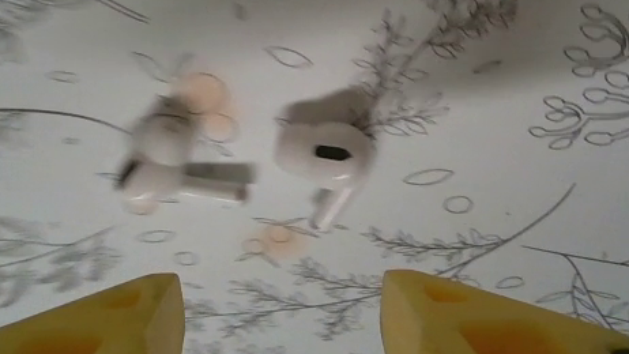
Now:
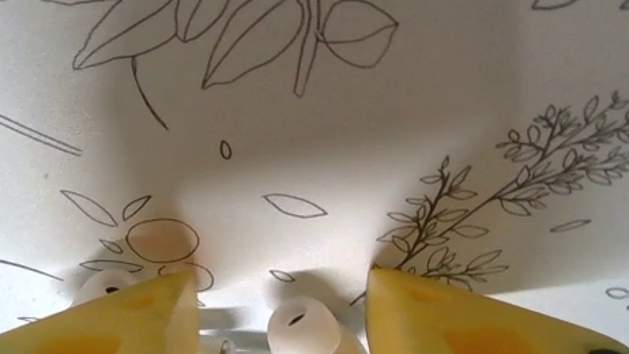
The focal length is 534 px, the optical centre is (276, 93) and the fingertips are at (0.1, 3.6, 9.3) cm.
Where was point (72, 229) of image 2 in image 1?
[139, 86]
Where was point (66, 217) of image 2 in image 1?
[135, 75]
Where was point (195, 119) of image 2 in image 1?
out of view
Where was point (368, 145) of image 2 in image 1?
[332, 2]
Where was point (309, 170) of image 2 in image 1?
[296, 27]
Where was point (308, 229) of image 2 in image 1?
[300, 77]
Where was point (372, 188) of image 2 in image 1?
[339, 39]
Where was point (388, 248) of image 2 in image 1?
[358, 92]
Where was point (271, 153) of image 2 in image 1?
[270, 13]
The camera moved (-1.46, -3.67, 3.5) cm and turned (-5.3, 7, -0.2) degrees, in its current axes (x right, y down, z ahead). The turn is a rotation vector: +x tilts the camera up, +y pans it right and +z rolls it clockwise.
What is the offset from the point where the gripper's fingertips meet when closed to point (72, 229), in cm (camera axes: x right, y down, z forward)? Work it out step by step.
Same point in image 1: (139, 86)
Lens distortion: small
Without the rotation = (139, 86) rotated by (5.3, -7, 0.2) degrees = (66, 34)
Parallax in y = 34 − 229 = -195 px
Pixels from centre = 34 − 93 = -59 px
Depth = (focal length × move down − pixels from centre × move ahead) / parallax = (534 × (-3.67) − (-59) × 3.5) / (-195) = (-1959.78 − (-206.5)) / (-195) = -1753.28 / (-195) = 9.0 cm
Right of the camera = (x − centre x) × depth / focal length = (72 − 276) × 9.0 / 534 = -3.4 cm
Down from the camera = (y − centre y) × depth / focal length = (229 − 93) × 9.0 / 534 = 2.3 cm
Offset = (right, down, depth) − fingertips = (-3.4, 2.3, 9.0) − (0.1, 3.6, 9.3) = (-3.5, -1.3, -0.3) cm
Between the fingers? maybe
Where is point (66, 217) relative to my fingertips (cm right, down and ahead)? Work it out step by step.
Same point in image 1: (135, 75)
Lens distortion: small
Without the rotation = (135, 75) rotated by (5.3, -7, 0.2) degrees = (61, 23)
Parallax in y = 23 − 217 = -194 px
Pixels from centre = 23 − 93 = -70 px
Depth = (focal length × move down − pixels from centre × move ahead) / parallax = (534 × (-3.67) − (-70) × 3.5) / (-194) = (-1959.78 − (-245)) / (-194) = -1714.78 / (-194) = 8.8 cm
Right of the camera = (x − centre x) × depth / focal length = (66 − 276) × 8.8 / 534 = -3.5 cm
Down from the camera = (y − centre y) × depth / focal length = (217 − 93) × 8.8 / 534 = 2.0 cm
Offset = (right, down, depth) − fingertips = (-3.5, 2.0, 8.8) − (0.1, 3.6, 9.3) = (-3.6, -1.6, -0.5) cm
Between the fingers? maybe
